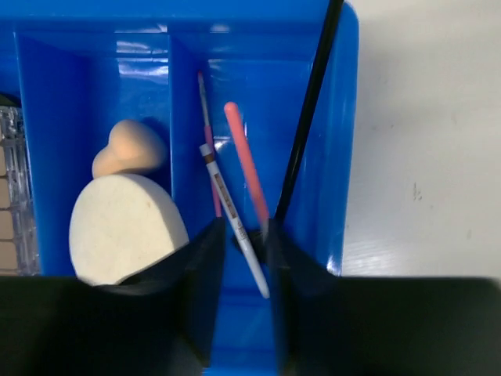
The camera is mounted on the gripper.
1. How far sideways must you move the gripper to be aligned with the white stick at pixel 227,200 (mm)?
left by 16 mm
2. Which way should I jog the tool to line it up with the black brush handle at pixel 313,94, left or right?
right
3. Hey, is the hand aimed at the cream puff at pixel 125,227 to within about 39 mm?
no
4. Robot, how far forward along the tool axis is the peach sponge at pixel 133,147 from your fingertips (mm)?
approx. 58 mm
